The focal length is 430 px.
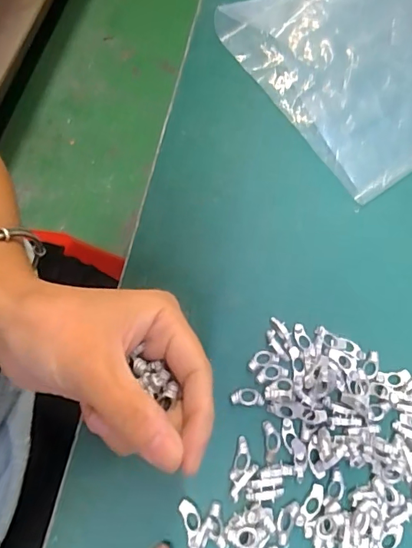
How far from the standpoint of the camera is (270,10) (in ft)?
1.058

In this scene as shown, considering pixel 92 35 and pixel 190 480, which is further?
pixel 92 35

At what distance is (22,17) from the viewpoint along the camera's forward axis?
106.0 cm

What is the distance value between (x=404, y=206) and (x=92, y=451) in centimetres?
25.5

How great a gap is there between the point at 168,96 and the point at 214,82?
0.794 metres

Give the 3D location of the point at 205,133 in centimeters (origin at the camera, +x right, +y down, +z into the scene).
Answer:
(0.0, -11.1, 32.2)

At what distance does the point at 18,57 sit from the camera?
3.960 ft

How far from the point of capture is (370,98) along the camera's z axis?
0.318 meters

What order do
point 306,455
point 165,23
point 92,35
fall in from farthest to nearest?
point 92,35
point 165,23
point 306,455

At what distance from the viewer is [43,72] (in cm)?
125.7

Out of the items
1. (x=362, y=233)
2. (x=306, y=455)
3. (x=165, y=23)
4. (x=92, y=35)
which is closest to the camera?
(x=306, y=455)

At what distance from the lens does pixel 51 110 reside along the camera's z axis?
1.178 metres

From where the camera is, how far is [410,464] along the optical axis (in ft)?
0.897

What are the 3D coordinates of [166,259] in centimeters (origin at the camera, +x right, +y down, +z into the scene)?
(-2.7, -1.4, 31.0)

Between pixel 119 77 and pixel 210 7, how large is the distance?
0.890 meters

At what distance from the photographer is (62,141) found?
1.144m

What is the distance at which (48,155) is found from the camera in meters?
1.153

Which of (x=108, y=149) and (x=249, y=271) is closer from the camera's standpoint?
(x=249, y=271)

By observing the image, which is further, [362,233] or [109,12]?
[109,12]

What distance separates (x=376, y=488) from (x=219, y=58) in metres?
0.316

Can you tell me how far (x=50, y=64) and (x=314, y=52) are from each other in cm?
117.7

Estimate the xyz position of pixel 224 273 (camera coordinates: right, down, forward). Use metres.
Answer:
(0.014, -0.004, 0.309)

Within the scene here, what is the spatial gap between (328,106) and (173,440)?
0.850 ft
